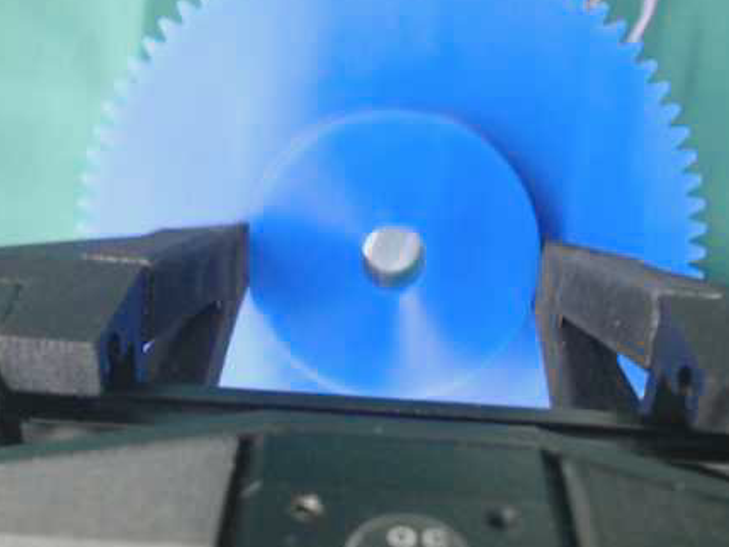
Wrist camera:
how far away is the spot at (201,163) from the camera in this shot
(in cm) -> Looks like 18.0 centimeters.
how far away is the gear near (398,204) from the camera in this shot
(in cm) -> Looks like 17.9 centimeters.
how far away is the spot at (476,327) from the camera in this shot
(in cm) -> Looks like 18.2 centimeters.
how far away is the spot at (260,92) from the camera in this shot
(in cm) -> Looks like 17.8 centimeters.
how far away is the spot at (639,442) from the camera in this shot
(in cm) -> Looks like 12.2 centimeters.
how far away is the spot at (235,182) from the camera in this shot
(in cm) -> Looks like 18.0 centimeters.
